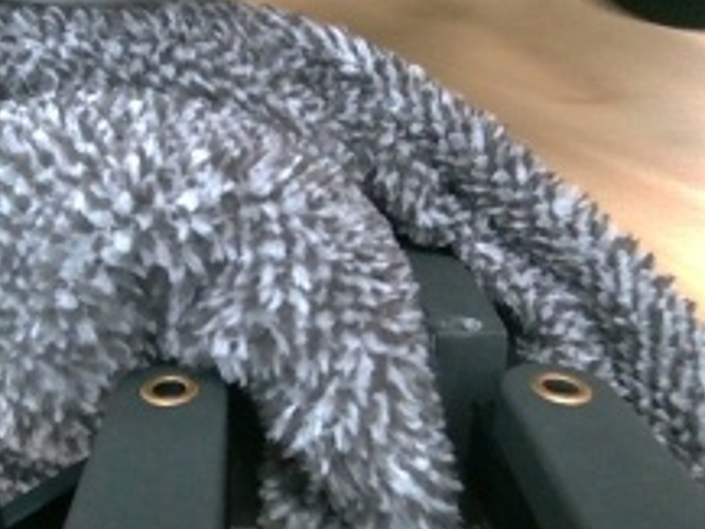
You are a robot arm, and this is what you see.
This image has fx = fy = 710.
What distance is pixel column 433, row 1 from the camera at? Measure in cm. 19.3
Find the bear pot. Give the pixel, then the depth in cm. No bear pot visible.
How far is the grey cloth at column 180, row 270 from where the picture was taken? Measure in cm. 7.2
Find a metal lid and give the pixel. Not in frame.
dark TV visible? No.
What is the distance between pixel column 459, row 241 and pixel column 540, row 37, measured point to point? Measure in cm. 11.7
